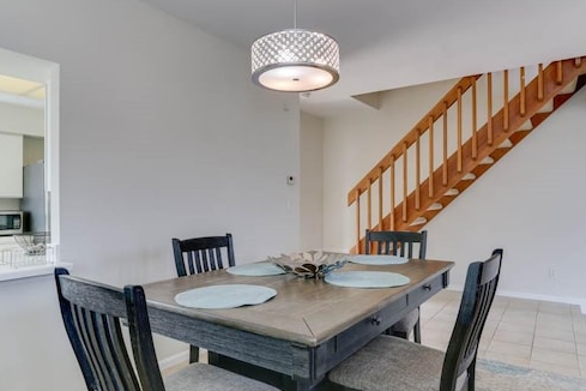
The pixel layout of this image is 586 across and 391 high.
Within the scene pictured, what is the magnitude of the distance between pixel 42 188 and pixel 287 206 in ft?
8.34

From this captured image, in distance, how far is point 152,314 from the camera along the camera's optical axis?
5.02 ft

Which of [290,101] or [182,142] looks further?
[290,101]

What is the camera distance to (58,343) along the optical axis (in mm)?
2204

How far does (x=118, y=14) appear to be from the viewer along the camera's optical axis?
2.48m

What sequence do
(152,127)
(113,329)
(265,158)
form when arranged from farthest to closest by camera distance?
(265,158) > (152,127) > (113,329)

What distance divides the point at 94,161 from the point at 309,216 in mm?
4200

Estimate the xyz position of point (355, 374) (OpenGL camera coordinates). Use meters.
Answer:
(0.24, -0.70, -1.52)

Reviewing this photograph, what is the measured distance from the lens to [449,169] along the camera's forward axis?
439 cm

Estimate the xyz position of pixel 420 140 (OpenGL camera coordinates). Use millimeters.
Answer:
(1694, 726, -5160)

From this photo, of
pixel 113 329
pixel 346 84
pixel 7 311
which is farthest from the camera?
pixel 346 84

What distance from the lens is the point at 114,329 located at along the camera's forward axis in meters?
1.09

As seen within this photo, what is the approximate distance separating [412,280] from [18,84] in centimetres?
395

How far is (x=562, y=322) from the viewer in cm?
365

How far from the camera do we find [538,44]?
3269 mm

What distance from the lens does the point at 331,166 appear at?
6.46 m

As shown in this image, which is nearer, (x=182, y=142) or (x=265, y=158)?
(x=182, y=142)

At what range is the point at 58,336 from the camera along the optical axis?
221cm

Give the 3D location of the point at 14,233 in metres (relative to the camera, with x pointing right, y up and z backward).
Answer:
(-2.88, -0.39, -4.14)

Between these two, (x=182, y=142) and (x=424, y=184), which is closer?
(x=182, y=142)

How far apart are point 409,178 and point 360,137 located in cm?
108

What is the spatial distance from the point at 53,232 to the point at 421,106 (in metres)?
4.81

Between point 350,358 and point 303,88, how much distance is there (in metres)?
1.30
